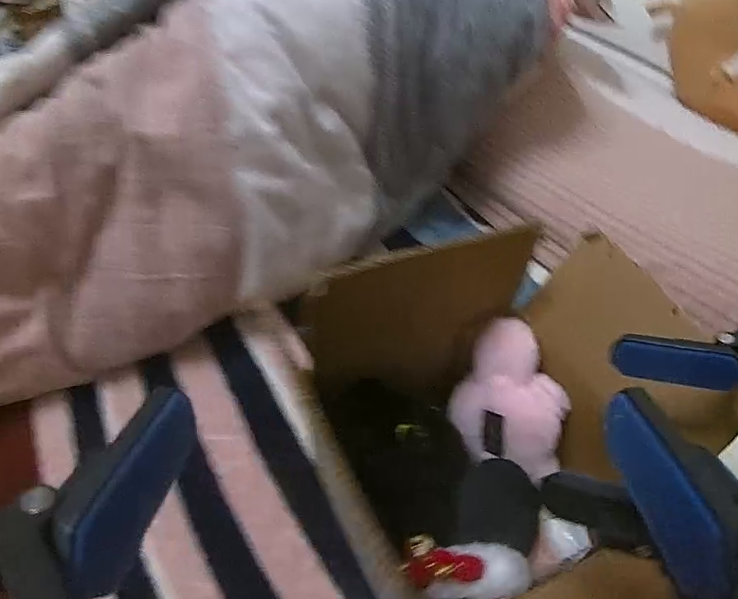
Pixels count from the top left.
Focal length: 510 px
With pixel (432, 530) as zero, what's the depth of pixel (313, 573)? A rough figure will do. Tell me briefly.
About 6 centimetres further away.
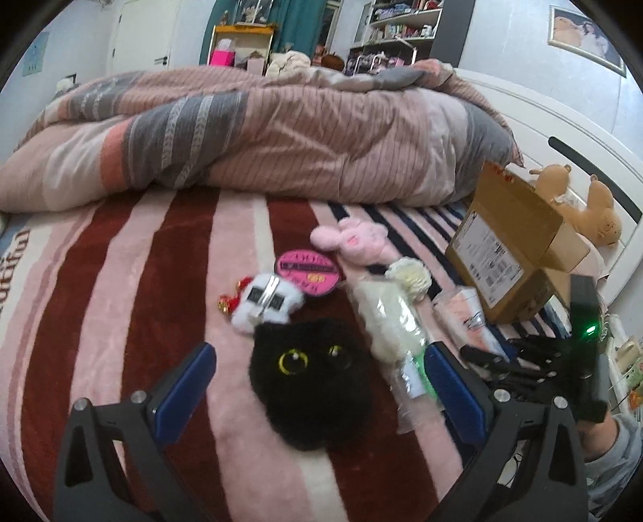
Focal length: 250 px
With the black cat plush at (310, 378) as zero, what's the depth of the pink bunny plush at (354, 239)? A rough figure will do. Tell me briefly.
About 15 centimetres further away.
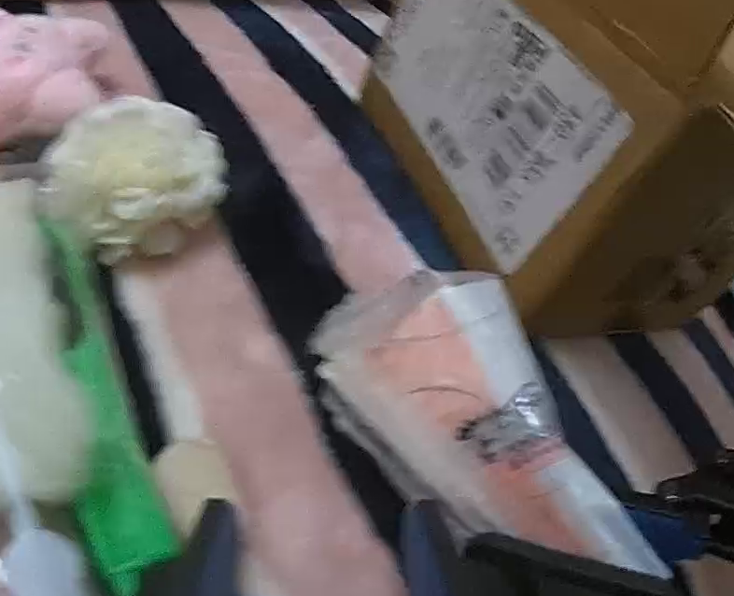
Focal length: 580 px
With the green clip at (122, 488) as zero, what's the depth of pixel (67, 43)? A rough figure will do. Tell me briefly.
About 8 centimetres further away.
